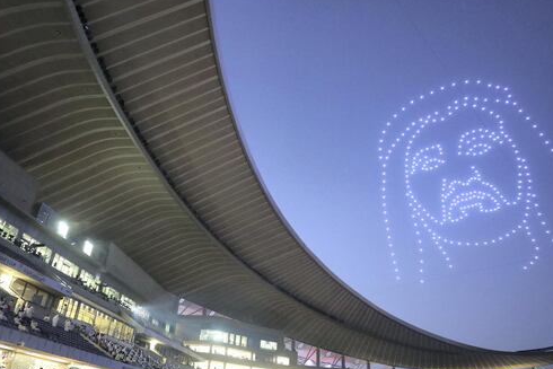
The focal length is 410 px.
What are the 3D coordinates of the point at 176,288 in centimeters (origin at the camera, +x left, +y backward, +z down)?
(1323, -5591, 1382)

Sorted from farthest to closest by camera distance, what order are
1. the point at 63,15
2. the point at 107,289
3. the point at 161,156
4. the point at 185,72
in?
the point at 107,289 → the point at 161,156 → the point at 185,72 → the point at 63,15

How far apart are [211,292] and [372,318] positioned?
26783 millimetres

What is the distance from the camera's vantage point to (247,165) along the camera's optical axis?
3764cm

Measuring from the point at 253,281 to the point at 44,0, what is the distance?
41869mm

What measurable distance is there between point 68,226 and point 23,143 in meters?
10.00

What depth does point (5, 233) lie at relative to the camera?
30.3m

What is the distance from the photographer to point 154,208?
133 ft

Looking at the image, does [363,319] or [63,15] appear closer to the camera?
[63,15]

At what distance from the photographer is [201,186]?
126 ft

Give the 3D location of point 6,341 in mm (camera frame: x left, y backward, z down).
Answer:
(14357, -22813, 8343)

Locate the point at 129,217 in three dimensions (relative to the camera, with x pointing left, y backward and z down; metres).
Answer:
(14.11, -40.44, 3.12)

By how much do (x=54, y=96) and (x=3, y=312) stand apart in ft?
44.4

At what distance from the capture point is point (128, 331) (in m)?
46.0

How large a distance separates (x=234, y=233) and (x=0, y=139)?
928 inches

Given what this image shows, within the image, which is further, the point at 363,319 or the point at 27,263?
the point at 363,319

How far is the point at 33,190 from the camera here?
1290 inches

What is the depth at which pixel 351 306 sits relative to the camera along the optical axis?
210ft

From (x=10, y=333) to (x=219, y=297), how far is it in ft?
129

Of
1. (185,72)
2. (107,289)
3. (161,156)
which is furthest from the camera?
(107,289)

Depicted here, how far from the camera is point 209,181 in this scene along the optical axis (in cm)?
3796

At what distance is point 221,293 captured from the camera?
2367 inches

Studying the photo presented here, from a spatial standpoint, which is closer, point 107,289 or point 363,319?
point 107,289
